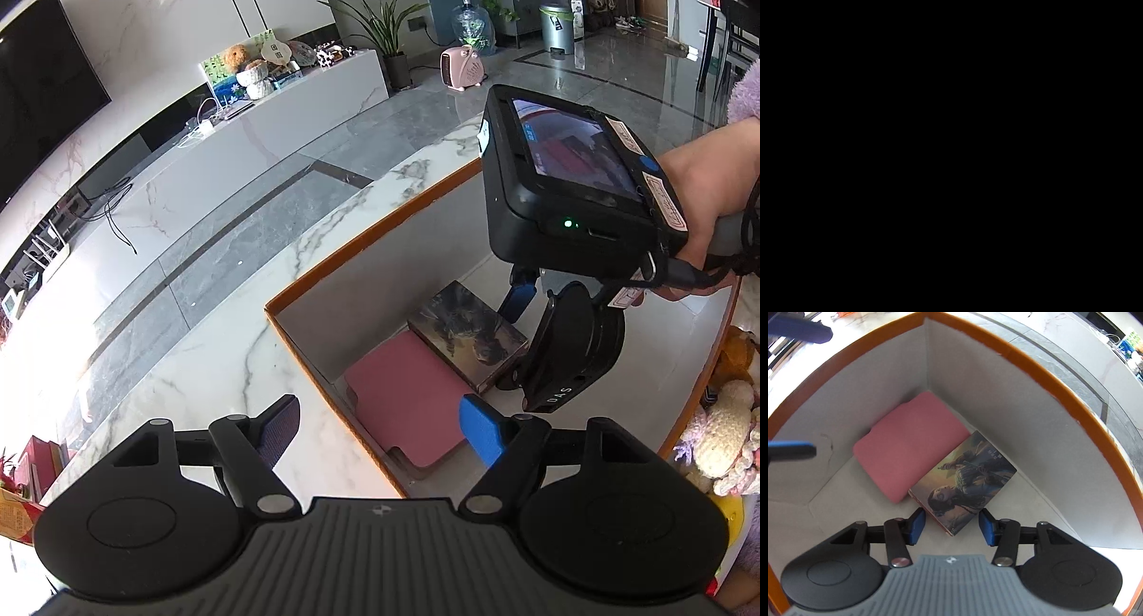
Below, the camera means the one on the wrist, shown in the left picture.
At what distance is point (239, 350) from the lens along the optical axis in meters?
0.330

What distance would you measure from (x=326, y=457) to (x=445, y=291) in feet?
0.514

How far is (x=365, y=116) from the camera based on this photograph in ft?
5.039

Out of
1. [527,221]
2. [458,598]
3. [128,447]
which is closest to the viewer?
[458,598]

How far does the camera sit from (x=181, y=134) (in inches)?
50.67

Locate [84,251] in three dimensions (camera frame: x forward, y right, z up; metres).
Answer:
(1.018, -1.178, 0.262)

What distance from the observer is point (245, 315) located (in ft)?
1.166

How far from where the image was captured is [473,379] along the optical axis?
0.234m

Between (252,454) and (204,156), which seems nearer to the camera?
(252,454)

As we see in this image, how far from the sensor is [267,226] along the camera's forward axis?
46.19 inches

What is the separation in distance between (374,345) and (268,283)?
0.167 metres

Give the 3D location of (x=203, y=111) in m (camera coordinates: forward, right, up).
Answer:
(1.291, -0.827, 0.957)

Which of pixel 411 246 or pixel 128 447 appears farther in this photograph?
pixel 411 246

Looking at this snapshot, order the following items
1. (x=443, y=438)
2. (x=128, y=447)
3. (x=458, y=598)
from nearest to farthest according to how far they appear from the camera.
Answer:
1. (x=458, y=598)
2. (x=128, y=447)
3. (x=443, y=438)

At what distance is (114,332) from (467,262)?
1.374 m

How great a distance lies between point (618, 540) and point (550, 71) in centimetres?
230.1

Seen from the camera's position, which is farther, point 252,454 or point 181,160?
point 181,160

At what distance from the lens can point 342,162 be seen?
129.8cm

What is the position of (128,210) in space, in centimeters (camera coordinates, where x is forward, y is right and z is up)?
(108.9, -99.8, 41.9)

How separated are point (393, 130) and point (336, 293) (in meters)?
1.391

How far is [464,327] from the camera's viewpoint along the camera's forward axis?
0.257m

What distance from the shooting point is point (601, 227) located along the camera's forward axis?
0.335 feet

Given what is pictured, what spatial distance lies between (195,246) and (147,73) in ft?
2.739
